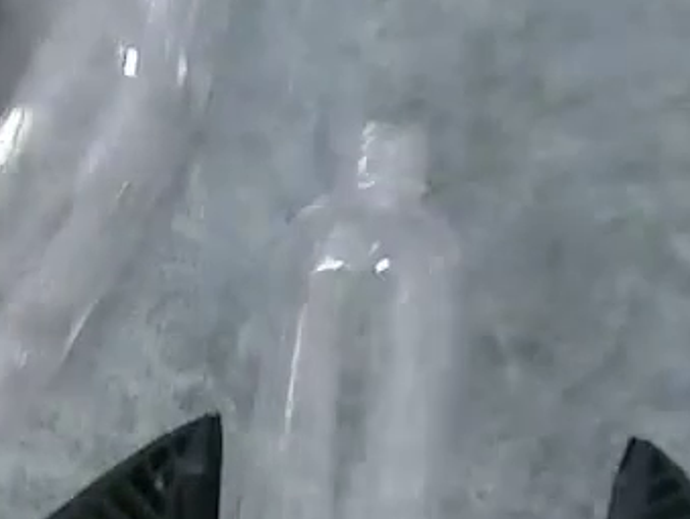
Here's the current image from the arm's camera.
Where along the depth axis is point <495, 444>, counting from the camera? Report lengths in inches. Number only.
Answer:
8.7
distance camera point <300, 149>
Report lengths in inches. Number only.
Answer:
8.5
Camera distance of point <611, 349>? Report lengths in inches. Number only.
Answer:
8.9
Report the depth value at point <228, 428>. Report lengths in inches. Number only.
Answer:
8.3
